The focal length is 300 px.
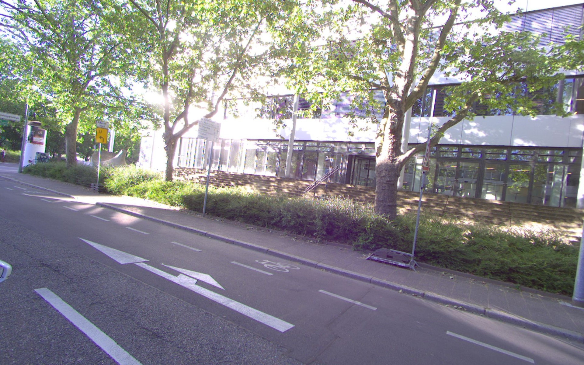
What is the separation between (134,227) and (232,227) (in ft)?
9.39

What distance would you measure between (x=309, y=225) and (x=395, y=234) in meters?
2.57

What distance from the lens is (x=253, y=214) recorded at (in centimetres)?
1044

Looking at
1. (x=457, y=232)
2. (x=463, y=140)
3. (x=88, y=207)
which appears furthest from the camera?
(x=463, y=140)

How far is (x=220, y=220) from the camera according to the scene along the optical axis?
11.0 meters

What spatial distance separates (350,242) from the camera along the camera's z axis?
27.9 ft

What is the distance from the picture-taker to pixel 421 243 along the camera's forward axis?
764 centimetres

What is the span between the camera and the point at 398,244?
25.6 feet

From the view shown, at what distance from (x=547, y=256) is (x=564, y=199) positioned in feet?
44.4

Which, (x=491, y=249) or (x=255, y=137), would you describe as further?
(x=255, y=137)

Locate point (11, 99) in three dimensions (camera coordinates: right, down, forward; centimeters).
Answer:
(-3552, -1098, 3777)

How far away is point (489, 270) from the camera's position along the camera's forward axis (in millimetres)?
6784

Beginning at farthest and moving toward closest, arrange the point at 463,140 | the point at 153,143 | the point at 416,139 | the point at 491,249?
the point at 153,143, the point at 416,139, the point at 463,140, the point at 491,249

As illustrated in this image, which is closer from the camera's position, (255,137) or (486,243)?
(486,243)

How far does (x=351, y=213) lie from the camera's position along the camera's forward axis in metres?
8.91

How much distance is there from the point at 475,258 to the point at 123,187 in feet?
48.2

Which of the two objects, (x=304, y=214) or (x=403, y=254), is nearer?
(x=403, y=254)

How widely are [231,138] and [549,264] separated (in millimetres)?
25978

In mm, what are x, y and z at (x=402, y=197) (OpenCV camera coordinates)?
(5678, 323, 15541)

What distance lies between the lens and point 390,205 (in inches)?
337

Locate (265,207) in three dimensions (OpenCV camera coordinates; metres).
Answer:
(-1.00, 0.59, 10.66)

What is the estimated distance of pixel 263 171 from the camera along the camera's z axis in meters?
29.7

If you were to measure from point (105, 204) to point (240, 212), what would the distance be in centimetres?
556
